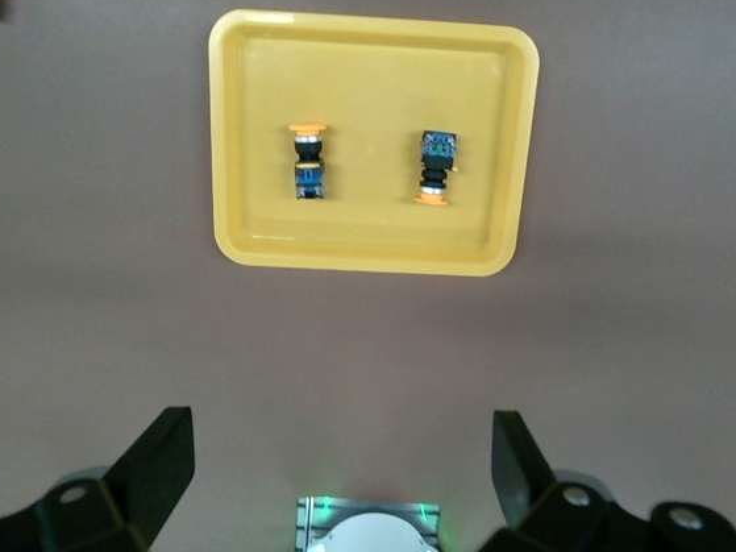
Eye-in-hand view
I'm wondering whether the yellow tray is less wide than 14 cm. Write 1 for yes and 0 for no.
0
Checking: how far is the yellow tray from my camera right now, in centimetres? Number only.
54.4
